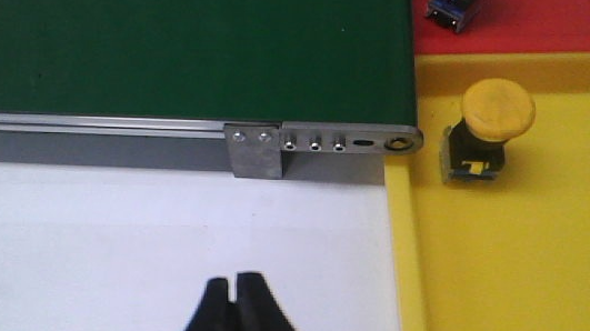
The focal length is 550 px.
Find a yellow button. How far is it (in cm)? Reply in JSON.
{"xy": [497, 107], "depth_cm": 29.7}
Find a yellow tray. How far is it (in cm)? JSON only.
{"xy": [492, 254], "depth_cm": 33.9}
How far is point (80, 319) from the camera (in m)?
0.35
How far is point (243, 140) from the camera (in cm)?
33.1
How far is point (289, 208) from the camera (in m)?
0.37
